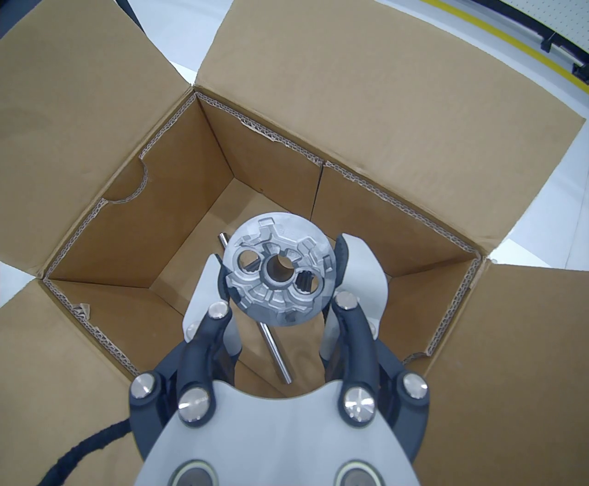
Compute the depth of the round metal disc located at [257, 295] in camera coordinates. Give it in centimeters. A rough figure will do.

11 centimeters

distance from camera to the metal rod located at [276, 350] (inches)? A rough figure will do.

12 inches

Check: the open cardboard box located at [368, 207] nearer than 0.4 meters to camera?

yes

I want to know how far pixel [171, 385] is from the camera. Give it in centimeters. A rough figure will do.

7 centimeters

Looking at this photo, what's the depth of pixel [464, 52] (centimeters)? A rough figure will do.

15 centimeters

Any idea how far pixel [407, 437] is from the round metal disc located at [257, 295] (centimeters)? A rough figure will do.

7 centimeters

